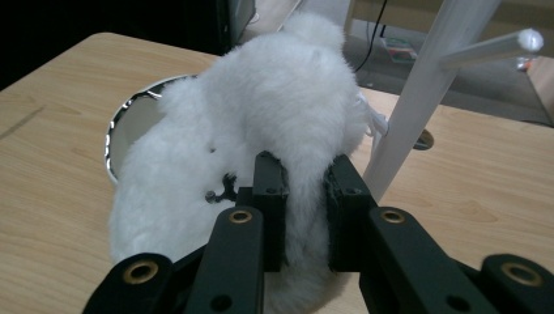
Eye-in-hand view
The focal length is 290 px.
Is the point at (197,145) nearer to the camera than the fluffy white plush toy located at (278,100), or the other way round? fluffy white plush toy located at (278,100)
